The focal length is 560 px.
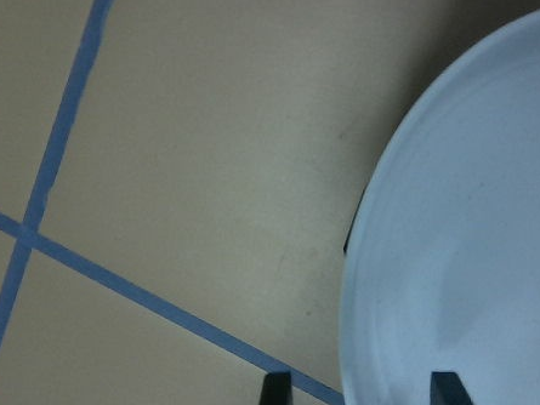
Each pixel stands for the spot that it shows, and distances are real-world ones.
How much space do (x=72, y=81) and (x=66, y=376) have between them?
17.1 centimetres

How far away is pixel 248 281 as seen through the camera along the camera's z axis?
0.29 metres

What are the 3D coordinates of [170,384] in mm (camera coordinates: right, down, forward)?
(-56, 103, 323)

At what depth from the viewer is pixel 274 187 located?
0.28 m

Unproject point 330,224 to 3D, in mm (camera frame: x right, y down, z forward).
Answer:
(30, 11, 274)

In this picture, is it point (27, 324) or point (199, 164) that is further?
point (27, 324)

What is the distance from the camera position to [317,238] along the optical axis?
0.28 m

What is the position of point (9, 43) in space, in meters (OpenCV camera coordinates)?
(-0.127, -0.078, 0.287)

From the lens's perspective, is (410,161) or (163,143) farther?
(163,143)

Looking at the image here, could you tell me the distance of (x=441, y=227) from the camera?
204 millimetres

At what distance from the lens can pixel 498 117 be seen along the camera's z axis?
190 millimetres

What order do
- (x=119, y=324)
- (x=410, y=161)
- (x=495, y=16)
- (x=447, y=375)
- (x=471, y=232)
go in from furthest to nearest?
(x=119, y=324) → (x=495, y=16) → (x=471, y=232) → (x=410, y=161) → (x=447, y=375)

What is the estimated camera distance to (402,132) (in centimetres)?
17.5

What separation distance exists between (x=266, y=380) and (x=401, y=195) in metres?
0.08

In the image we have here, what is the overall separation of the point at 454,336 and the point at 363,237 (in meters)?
0.07

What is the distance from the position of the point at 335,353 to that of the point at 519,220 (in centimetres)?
12.8

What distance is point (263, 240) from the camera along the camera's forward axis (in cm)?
28.4

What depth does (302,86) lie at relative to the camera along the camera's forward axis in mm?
258

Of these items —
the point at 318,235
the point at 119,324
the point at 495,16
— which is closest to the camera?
the point at 495,16

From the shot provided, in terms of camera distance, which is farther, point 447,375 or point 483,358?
point 483,358

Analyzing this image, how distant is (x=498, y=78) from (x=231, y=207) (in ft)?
0.48

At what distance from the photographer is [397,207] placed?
0.625 feet

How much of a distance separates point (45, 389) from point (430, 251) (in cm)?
25.5
